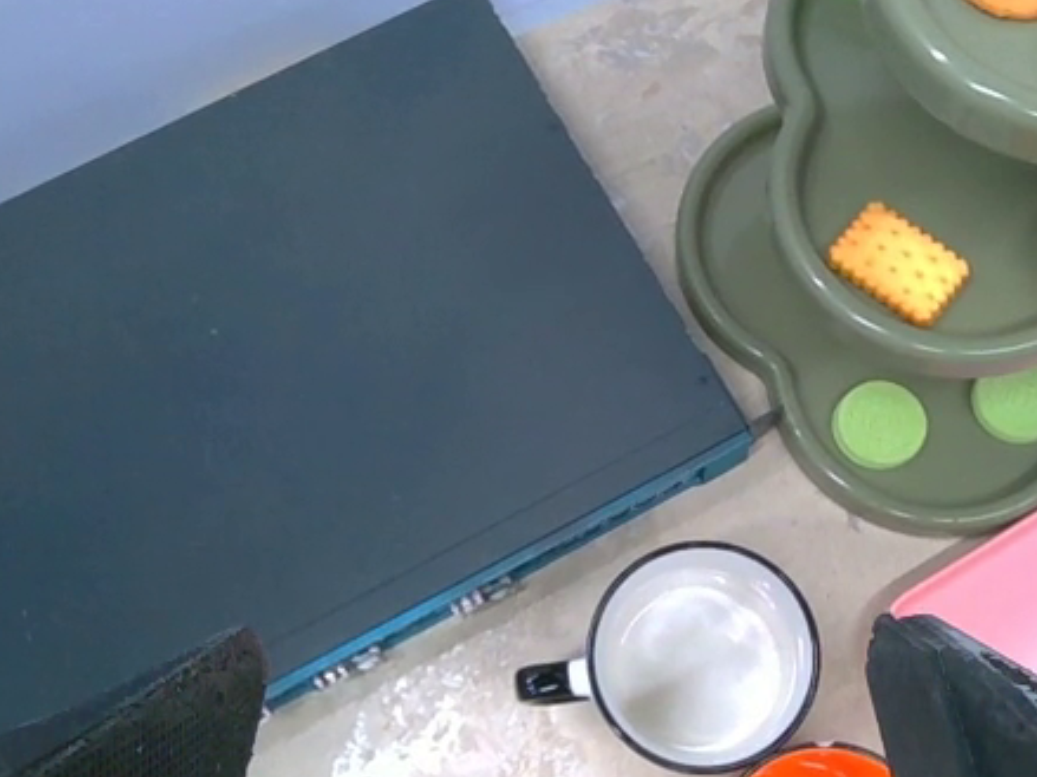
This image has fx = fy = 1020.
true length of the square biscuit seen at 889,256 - 4.7 centimeters
